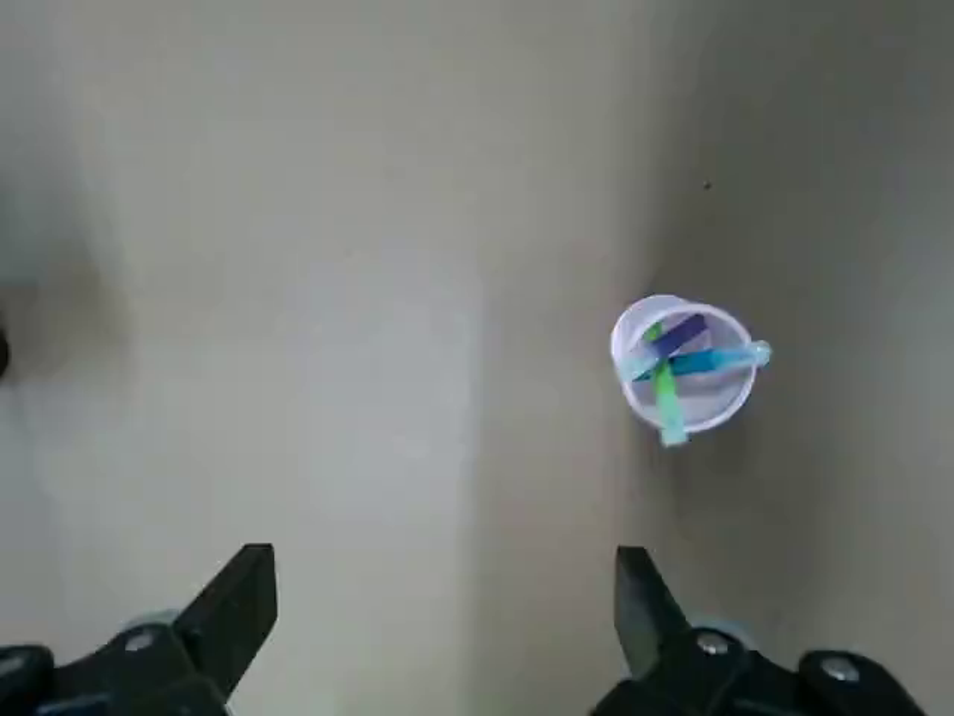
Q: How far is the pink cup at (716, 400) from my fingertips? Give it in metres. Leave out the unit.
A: 0.318
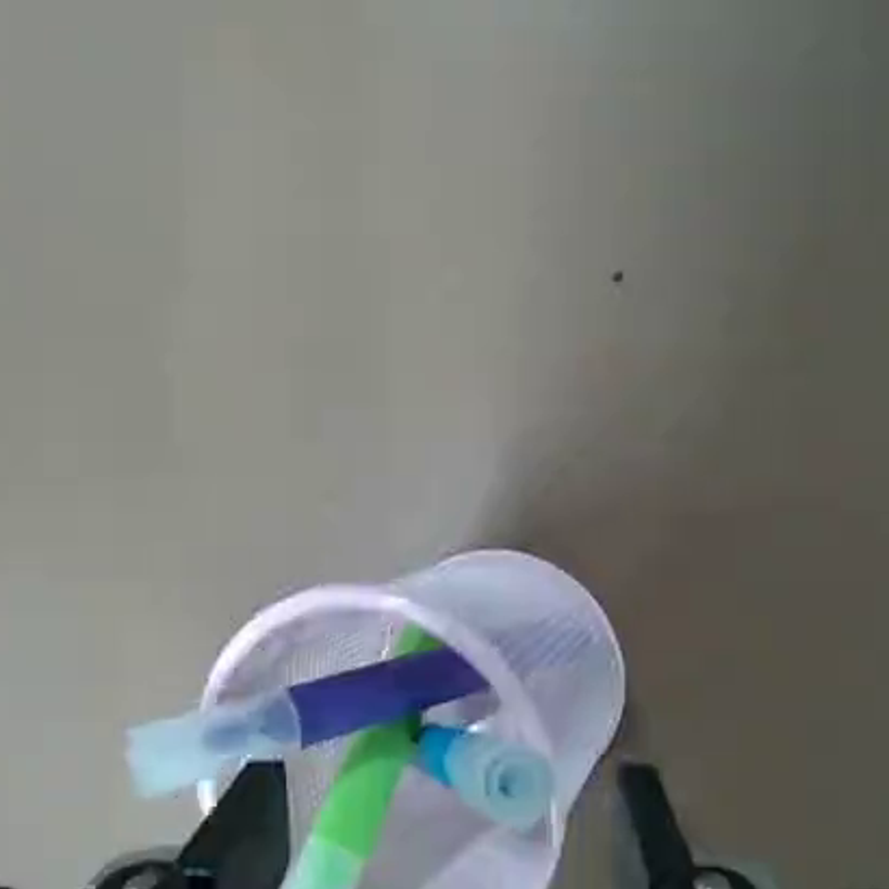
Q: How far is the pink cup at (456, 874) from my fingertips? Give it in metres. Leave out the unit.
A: 0.063
